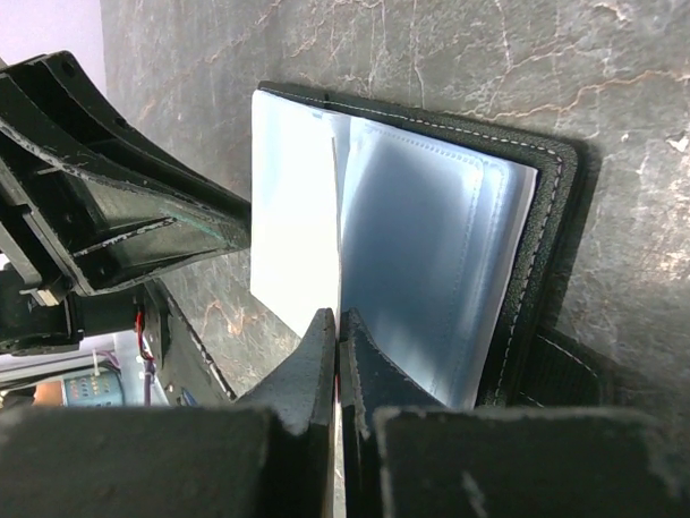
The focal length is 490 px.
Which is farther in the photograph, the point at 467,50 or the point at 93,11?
the point at 93,11

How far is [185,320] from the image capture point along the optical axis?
41.0 cm

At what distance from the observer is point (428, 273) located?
0.13 meters

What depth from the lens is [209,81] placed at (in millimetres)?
295

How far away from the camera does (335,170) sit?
0.17 meters

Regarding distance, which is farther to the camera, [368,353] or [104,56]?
[104,56]

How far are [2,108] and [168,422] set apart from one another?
0.21 metres

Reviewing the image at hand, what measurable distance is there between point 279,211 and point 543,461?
178mm

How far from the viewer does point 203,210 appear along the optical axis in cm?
22.3

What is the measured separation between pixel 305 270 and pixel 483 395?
8.7 cm

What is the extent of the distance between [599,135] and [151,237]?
0.20 m

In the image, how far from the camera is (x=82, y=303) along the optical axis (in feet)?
1.59

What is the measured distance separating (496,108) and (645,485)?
0.337 ft

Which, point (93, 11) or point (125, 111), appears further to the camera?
point (93, 11)

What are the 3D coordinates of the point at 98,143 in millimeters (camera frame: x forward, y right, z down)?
(224, -113, -53)

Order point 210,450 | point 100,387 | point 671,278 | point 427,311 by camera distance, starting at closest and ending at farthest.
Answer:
point 210,450
point 671,278
point 427,311
point 100,387

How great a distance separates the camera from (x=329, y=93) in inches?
7.11

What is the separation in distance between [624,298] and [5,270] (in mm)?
506

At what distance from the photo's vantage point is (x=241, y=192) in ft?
0.88

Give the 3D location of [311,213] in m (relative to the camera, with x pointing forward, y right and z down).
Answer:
(0.183, -0.013, -0.017)

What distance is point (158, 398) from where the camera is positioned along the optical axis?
536 millimetres

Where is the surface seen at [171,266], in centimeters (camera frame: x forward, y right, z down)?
(24.1, -8.5, 0.4)

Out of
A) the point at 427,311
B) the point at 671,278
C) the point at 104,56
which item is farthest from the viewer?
the point at 104,56
